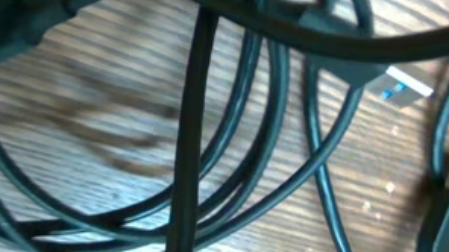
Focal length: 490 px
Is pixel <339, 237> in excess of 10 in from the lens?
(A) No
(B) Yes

(A) No

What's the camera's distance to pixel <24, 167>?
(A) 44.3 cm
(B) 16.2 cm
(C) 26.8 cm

(B) 16.2 cm

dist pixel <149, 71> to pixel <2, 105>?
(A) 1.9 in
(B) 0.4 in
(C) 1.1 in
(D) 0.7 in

(A) 1.9 in

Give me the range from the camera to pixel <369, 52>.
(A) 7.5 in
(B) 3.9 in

(B) 3.9 in

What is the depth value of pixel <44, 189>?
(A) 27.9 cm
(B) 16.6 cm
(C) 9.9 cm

(B) 16.6 cm

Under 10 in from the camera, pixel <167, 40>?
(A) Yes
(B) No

(A) Yes

